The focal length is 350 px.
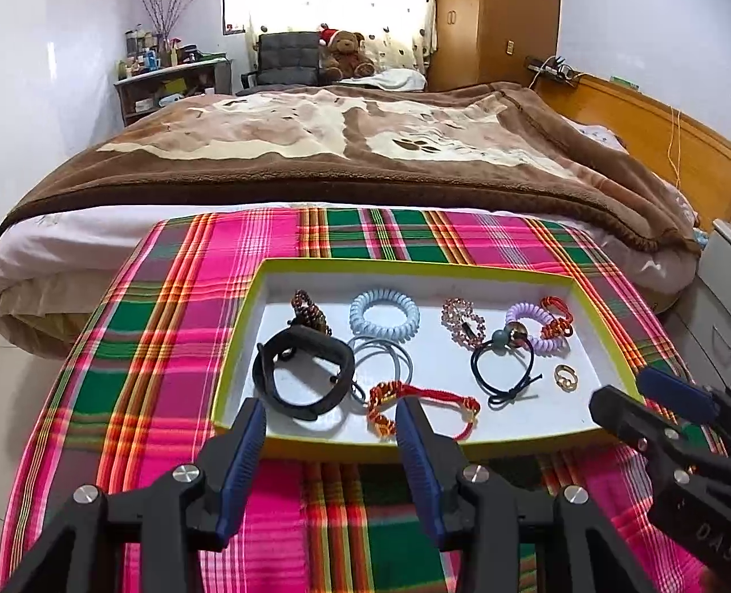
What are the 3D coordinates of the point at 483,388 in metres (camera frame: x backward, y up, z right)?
(-0.223, -0.061, 0.081)

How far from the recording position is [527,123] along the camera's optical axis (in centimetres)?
125.4

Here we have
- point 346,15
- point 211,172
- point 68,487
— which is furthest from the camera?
point 346,15

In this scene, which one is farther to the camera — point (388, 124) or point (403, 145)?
point (388, 124)

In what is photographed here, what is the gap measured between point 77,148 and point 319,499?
81.75 inches

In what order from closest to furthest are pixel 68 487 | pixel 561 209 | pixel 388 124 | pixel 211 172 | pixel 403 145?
1. pixel 68 487
2. pixel 211 172
3. pixel 561 209
4. pixel 403 145
5. pixel 388 124

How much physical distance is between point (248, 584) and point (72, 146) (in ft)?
6.779

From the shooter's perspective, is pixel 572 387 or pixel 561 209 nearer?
pixel 572 387

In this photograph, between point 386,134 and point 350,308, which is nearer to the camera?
point 350,308

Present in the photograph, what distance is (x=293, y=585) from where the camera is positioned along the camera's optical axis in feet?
0.401

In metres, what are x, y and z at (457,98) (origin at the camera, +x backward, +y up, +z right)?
(-1.619, 1.058, 0.511)

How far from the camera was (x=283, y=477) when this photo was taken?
0.167 m

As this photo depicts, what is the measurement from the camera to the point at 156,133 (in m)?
0.751

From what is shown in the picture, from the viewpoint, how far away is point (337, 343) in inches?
8.01

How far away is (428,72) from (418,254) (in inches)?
99.22

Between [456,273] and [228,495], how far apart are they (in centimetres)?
24.7

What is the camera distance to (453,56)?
1.815 metres

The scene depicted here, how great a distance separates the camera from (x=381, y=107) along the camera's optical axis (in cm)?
133.1

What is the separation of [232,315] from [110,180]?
457mm

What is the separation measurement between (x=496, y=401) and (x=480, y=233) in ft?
0.741

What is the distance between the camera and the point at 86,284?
441 millimetres

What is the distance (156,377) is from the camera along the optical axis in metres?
0.205

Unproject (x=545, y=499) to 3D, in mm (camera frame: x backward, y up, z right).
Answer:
(-70, -50, 47)
